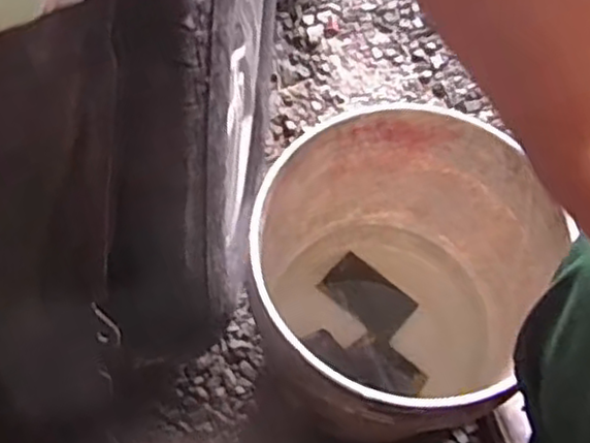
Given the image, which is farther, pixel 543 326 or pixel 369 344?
pixel 369 344

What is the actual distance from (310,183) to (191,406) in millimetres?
327

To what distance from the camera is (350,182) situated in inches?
32.04

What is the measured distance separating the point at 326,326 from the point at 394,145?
0.830ft

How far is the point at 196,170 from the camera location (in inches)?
19.24

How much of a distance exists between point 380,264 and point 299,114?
266 millimetres

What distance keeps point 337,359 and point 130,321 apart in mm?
396

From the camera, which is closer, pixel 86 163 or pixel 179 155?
pixel 86 163

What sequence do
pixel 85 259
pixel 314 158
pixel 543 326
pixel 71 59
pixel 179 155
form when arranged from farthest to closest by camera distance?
pixel 314 158 > pixel 543 326 > pixel 179 155 > pixel 85 259 > pixel 71 59

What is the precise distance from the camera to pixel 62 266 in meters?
0.391

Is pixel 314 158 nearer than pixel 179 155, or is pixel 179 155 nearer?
pixel 179 155

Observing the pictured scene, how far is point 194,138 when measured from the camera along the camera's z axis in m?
0.469

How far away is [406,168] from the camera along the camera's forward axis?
797 mm

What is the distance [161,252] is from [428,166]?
37.1 cm

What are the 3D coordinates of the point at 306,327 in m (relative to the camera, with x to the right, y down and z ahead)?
(0.014, 0.129, 0.887)

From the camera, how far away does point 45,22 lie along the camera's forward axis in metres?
0.334

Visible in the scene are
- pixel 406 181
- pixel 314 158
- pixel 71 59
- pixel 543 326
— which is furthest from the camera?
pixel 406 181

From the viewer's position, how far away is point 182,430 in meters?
0.871

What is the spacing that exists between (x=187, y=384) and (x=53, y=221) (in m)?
0.557

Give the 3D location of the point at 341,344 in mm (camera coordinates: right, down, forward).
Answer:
(56, 148, 884)

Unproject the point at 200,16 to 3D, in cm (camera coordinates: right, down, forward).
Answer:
(-5.8, -12.5, 44.7)

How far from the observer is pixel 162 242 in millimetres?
499

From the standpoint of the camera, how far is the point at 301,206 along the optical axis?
0.776 meters
